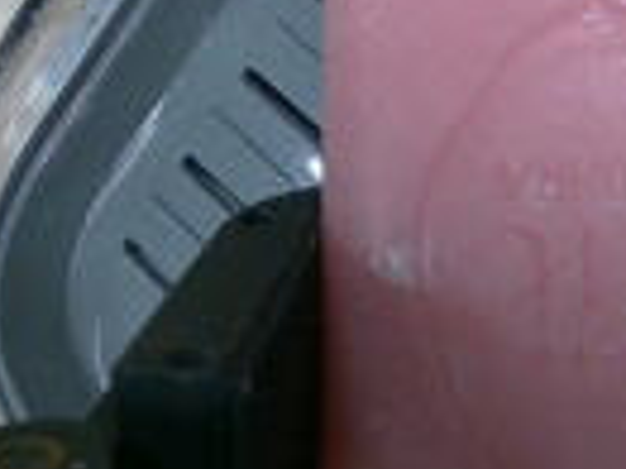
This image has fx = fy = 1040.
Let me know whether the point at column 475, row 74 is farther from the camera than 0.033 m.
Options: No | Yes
Yes
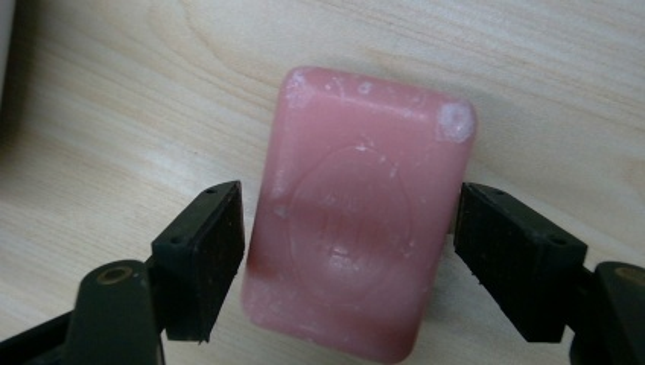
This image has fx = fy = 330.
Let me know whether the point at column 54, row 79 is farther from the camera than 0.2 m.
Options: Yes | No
No
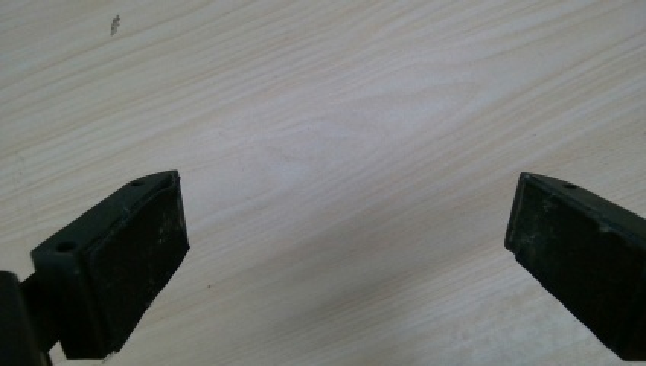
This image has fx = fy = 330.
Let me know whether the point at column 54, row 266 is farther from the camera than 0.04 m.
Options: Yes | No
Yes
